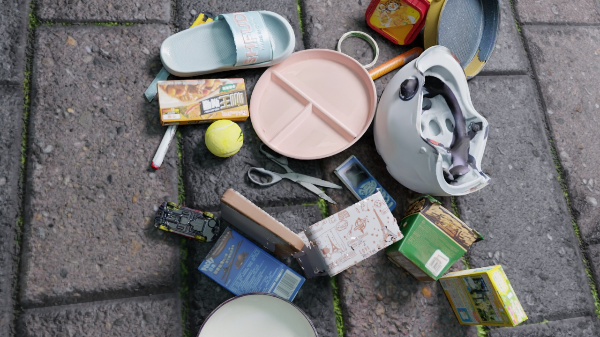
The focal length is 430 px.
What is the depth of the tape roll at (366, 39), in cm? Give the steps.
Opposite edges: (340, 36), (377, 59)
Real size ≈ 8.8 cm
Size in the image = sqrt((377 - 340)^2 + (59 - 36)^2) = 44 px
Depth = focal length * real size / size in the image = 430 * 8.8 / 44 = 86.0 cm
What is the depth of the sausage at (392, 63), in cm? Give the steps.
Opposite edges: (370, 76), (422, 49)
Real size ≈ 11.9 cm
Size in the image = sqrt((422 - 370)^2 + (76 - 49)^2) = 59 px
Depth = focal length * real size / size in the image = 430 * 11.9 / 59 = 86.7 cm
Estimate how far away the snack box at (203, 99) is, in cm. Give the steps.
Opposite edges: (158, 103), (247, 98)
Real size ≈ 15.7 cm
Size in the image = sqrt((247 - 158)^2 + (103 - 98)^2) = 89 px
Depth = focal length * real size / size in the image = 430 * 15.7 / 89 = 75.9 cm
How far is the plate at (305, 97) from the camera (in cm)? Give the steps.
Opposite edges: (250, 102), (377, 102)
Real size ≈ 23.0 cm
Size in the image = 377 - 250 = 127 px
Depth = focal length * real size / size in the image = 430 * 23.0 / 127 = 77.9 cm
